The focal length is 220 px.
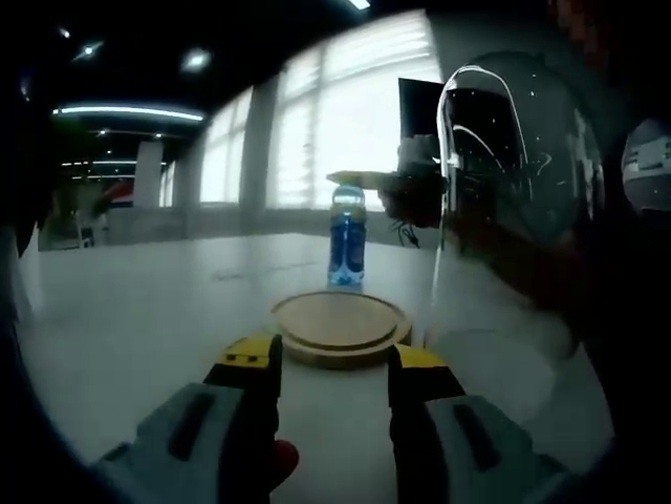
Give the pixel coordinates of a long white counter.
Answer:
[126,315]

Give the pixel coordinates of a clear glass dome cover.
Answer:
(514,177)

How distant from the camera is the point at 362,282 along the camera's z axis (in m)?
0.438

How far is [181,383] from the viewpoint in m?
0.118

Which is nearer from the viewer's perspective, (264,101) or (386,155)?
(386,155)

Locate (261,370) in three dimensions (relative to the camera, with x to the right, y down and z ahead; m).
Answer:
(-0.033, 0.052, 0.078)

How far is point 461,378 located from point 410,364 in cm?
11.4

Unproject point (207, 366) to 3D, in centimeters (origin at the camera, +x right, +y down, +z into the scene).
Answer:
(-12.0, 11.0, 14.9)

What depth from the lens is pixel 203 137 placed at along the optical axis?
11.672 feet

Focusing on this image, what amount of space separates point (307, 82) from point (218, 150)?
2162 millimetres

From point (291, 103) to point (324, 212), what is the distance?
4.433 ft

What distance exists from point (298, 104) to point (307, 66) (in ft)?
1.786

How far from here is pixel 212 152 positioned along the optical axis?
10.890ft

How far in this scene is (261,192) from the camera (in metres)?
2.432

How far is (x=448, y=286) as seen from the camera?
42.0 centimetres

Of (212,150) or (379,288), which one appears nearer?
(379,288)

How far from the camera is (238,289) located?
35.6 centimetres

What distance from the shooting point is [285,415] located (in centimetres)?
11.6

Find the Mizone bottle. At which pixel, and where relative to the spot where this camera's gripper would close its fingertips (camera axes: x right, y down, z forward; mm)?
[345,239], offset (11, -58, 277)

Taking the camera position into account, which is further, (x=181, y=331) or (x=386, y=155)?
(x=386, y=155)
